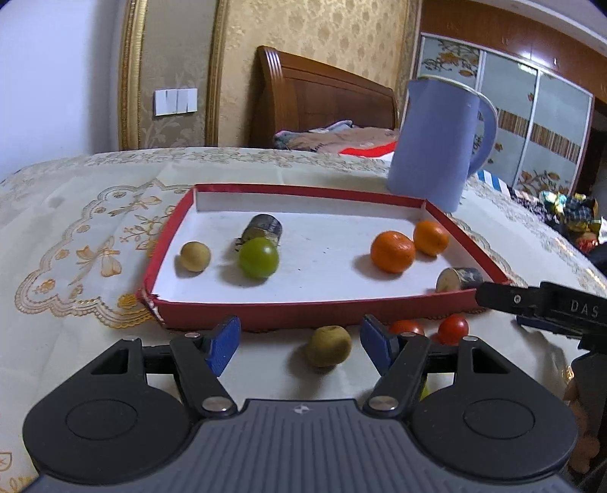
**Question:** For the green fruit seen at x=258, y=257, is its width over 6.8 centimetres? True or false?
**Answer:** false

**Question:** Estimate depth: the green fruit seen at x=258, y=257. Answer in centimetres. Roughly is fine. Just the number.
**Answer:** 23

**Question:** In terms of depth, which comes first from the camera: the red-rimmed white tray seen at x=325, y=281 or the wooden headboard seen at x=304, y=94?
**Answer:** red-rimmed white tray

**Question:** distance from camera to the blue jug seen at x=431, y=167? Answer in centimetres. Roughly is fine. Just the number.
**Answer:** 43

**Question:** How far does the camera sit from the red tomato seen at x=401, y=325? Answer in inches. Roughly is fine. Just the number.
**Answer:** 7

